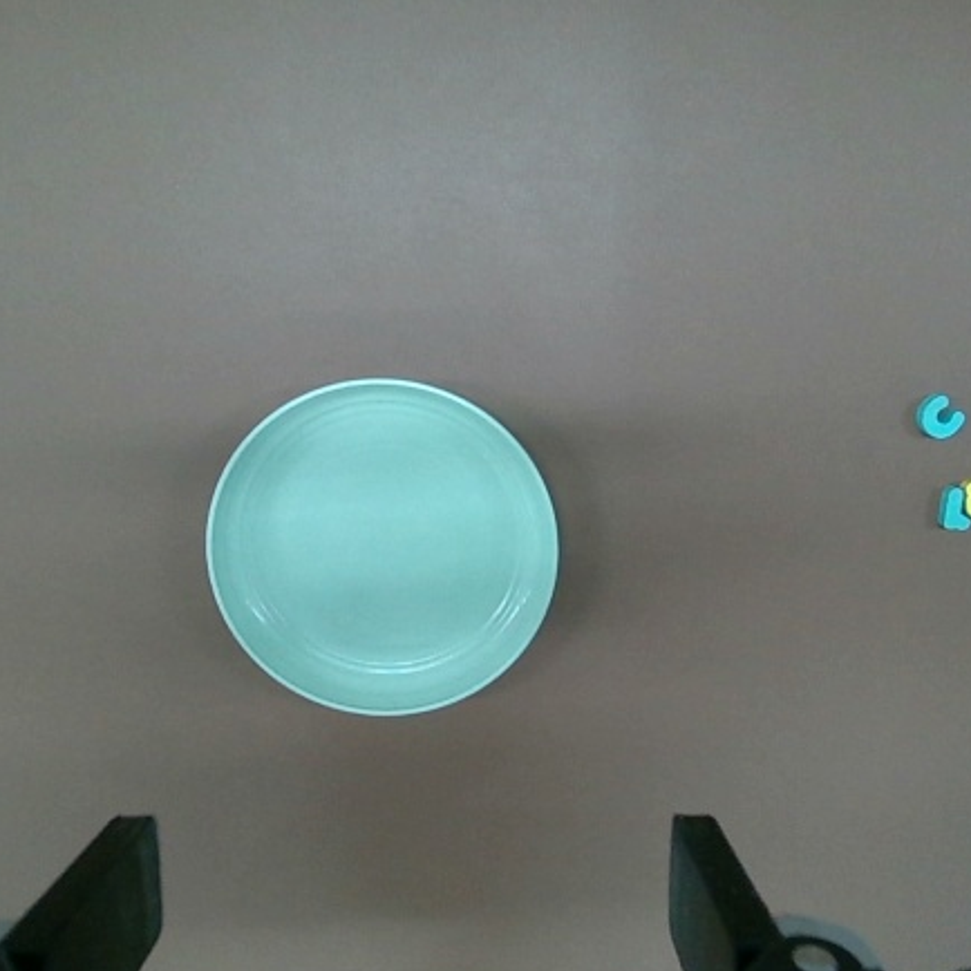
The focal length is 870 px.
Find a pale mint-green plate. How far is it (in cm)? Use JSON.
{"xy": [383, 540], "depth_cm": 50.9}
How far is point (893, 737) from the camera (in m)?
0.55
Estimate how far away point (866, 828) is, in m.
0.57
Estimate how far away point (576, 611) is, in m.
0.53
